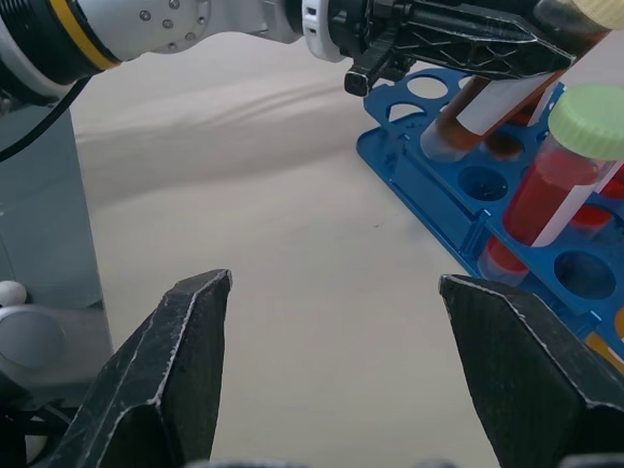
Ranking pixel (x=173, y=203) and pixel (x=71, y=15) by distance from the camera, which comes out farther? pixel (x=173, y=203)
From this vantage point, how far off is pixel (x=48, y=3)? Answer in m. 0.206 m
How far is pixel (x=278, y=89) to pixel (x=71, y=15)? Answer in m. 0.178 m
